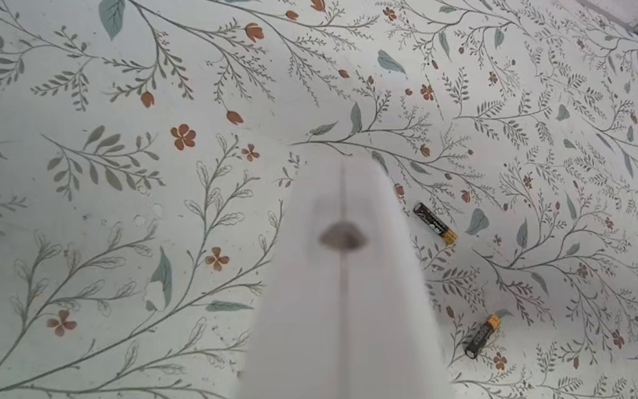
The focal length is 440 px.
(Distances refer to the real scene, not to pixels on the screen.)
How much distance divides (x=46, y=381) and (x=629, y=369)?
1.673 feet

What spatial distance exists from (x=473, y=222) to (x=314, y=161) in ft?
0.54

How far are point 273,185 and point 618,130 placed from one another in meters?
0.52

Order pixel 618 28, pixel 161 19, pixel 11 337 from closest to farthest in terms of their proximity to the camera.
pixel 11 337 → pixel 161 19 → pixel 618 28

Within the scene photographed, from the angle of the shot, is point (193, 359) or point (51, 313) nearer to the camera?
point (51, 313)

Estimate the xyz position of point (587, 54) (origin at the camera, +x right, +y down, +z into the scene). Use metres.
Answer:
(0.379, -0.191, 0.593)

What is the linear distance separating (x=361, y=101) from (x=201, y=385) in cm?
23.9

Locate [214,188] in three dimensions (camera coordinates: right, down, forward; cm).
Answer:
(-6.8, -0.7, 29.3)

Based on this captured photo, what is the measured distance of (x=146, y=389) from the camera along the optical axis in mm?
242

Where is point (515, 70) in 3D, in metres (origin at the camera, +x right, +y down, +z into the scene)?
(0.231, -0.141, 0.497)

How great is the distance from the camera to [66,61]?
277 mm

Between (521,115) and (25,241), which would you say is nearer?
(25,241)

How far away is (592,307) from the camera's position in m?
0.43

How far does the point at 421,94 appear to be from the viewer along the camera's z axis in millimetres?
411

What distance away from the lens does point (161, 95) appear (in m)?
0.30

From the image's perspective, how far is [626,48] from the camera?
660mm

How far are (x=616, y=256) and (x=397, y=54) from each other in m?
0.34

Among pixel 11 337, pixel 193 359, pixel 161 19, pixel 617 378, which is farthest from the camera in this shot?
pixel 617 378

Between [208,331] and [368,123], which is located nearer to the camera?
[208,331]

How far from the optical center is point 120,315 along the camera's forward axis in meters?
0.25

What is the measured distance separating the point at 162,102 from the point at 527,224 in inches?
13.69

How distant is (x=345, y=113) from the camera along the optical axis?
362 mm

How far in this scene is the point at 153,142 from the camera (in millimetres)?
284
